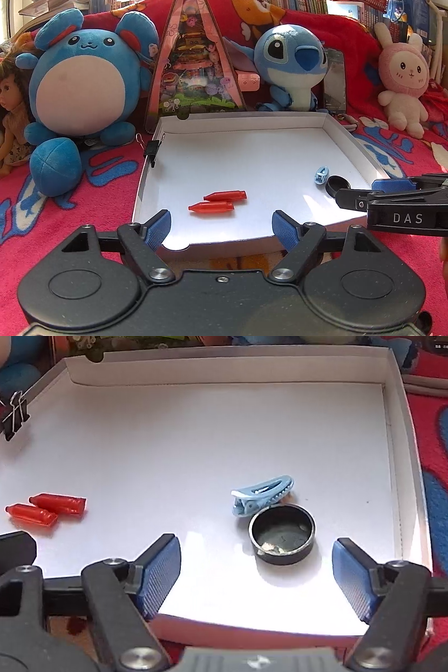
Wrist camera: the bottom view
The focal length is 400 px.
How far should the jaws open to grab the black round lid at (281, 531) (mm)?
34 mm
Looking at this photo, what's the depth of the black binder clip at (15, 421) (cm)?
28.8 cm
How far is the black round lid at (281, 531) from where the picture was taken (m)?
0.209 m
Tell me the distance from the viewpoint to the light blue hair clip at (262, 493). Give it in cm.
22.0 cm
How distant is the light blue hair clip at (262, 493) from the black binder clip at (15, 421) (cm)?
21.9 cm
